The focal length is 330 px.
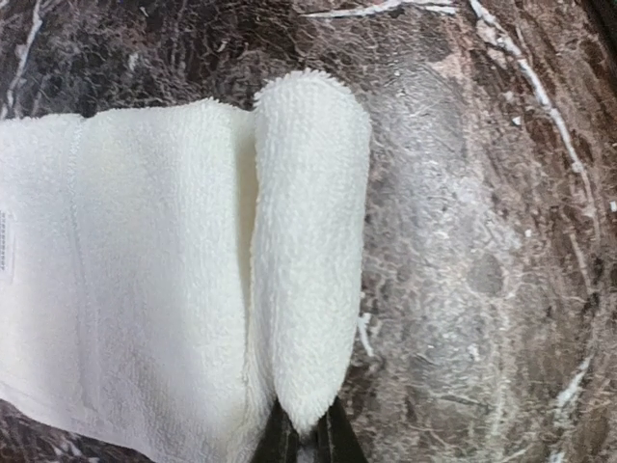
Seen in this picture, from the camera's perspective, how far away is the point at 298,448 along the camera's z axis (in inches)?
2.81

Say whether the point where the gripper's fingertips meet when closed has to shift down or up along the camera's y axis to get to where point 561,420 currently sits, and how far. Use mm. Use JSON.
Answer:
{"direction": "down", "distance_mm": 34}

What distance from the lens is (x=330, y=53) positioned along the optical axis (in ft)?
0.379

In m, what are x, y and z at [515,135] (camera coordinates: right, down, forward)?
(0.089, -0.040, 0.113)

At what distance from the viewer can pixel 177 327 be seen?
3.57 inches

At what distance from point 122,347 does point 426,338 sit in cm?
10.5

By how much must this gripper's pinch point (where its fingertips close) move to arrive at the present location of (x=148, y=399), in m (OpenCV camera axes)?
(-0.053, 0.002, 0.001)

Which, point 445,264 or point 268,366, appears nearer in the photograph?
point 268,366

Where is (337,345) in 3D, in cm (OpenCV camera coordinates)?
(0.9, 2.8, 7.9)

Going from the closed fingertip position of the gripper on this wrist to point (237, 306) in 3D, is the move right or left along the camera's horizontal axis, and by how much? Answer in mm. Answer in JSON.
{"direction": "left", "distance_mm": 19}

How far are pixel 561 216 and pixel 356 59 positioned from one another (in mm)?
108

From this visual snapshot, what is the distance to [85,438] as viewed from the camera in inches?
4.17

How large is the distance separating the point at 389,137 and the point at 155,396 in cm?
12.1

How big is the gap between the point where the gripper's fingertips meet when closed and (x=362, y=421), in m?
0.029

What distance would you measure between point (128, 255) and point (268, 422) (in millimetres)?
65

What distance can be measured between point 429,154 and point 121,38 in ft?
0.466

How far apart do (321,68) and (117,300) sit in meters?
0.110

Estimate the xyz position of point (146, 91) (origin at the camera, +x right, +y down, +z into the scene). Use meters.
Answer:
(-0.062, -0.057, 0.116)

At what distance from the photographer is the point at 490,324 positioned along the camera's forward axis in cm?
10.8

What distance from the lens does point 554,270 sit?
0.109 m

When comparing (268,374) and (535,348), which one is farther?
(535,348)

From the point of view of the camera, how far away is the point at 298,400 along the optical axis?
7.4cm

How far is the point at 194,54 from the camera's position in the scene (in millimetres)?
116

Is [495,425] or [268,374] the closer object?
[268,374]

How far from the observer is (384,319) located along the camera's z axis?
0.109 metres
